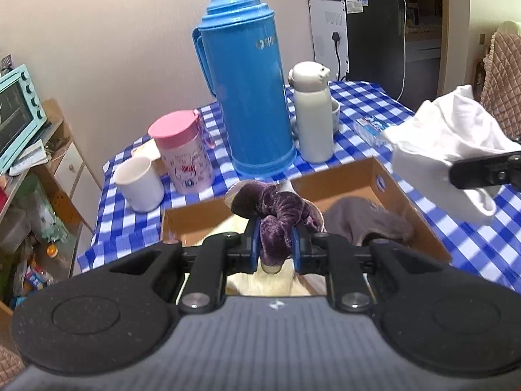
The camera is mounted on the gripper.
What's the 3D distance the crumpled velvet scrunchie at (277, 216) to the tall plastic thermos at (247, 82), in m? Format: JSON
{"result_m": 0.310}
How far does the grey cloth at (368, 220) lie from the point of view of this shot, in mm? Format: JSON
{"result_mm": 296}
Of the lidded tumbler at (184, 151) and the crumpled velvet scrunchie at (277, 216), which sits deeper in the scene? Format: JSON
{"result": "lidded tumbler"}
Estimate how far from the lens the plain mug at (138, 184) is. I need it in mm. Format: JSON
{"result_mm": 435}
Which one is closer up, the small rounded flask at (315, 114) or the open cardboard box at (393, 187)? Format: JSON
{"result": "open cardboard box"}
